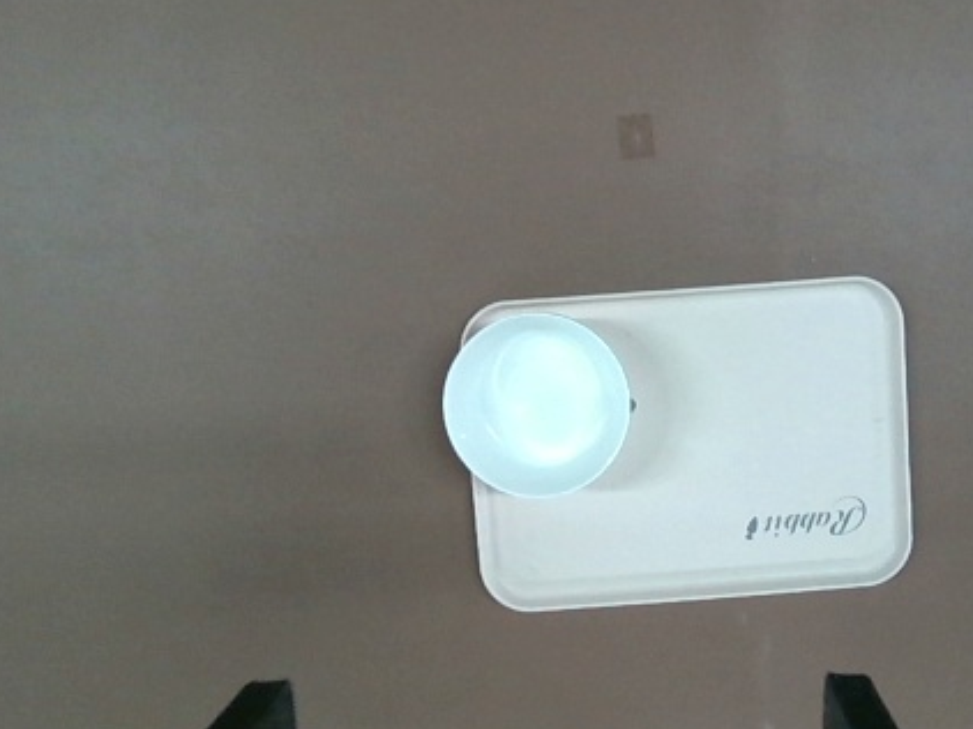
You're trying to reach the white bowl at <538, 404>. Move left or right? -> left
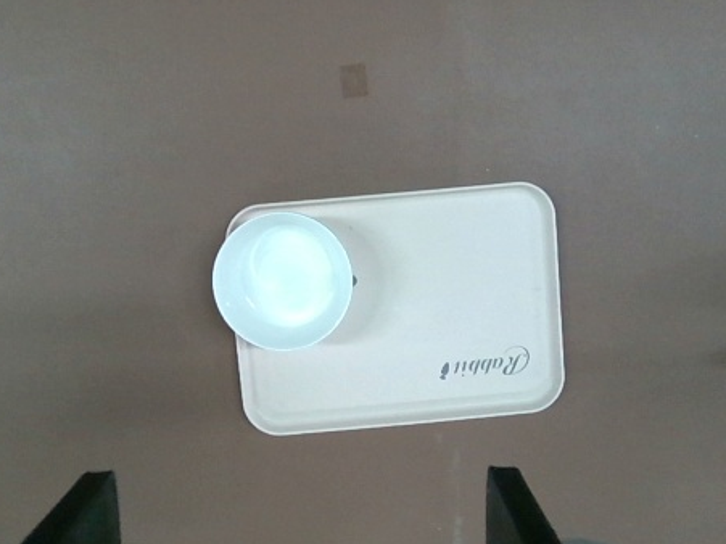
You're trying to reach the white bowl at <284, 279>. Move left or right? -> left
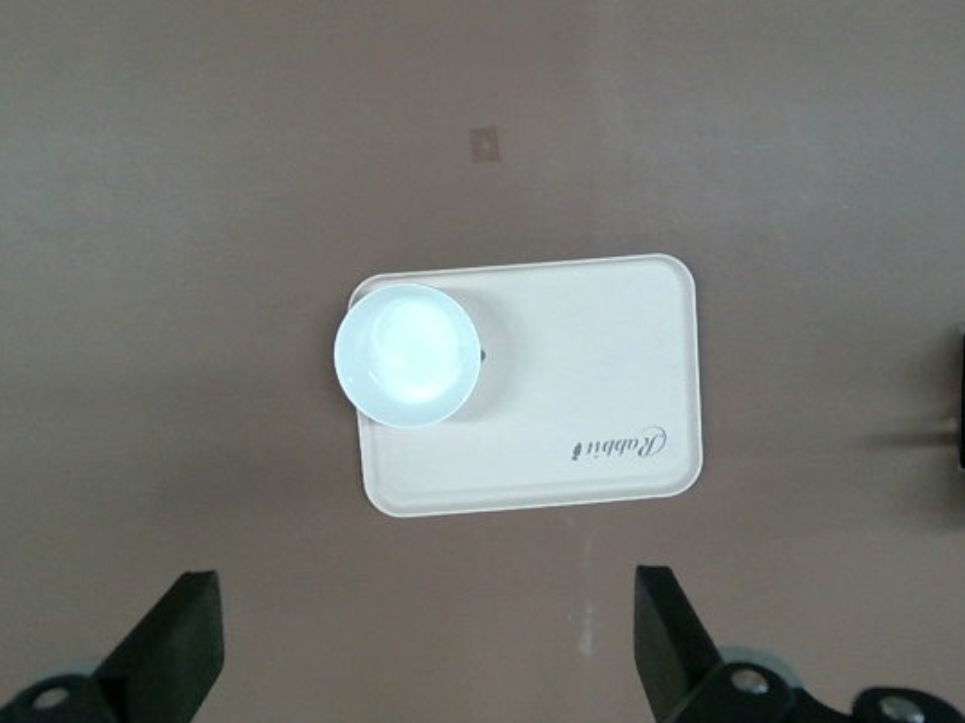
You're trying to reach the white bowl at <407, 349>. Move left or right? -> left
